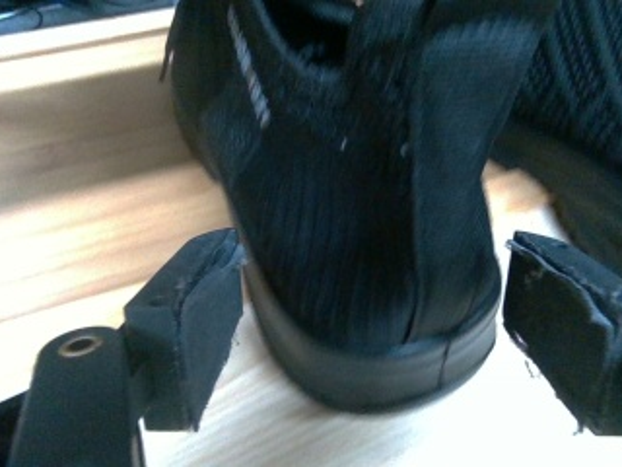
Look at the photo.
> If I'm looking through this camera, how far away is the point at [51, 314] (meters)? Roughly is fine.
0.17 m
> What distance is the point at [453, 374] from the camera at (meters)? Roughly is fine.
0.13 m
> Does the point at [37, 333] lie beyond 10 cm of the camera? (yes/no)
yes
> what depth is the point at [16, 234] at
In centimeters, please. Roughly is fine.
20 cm
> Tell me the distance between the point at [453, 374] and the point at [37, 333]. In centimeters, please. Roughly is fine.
16 cm
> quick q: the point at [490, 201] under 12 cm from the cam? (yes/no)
no
